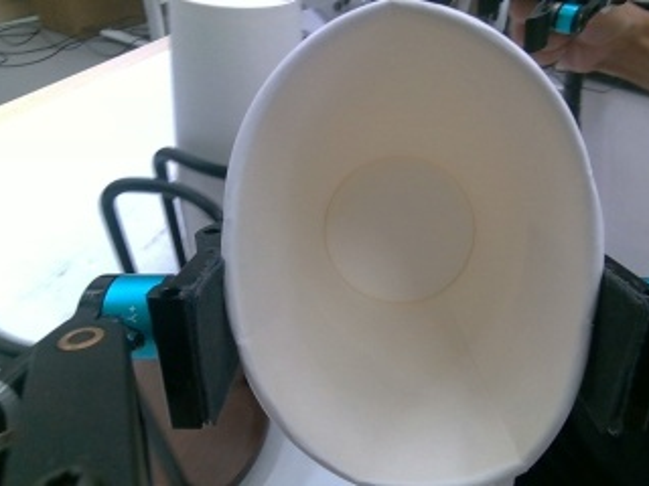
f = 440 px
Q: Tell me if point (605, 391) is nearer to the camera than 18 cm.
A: Yes.
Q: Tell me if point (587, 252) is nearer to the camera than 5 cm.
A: No.
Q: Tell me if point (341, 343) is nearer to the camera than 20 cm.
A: Yes.
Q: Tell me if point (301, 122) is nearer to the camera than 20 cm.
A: Yes.
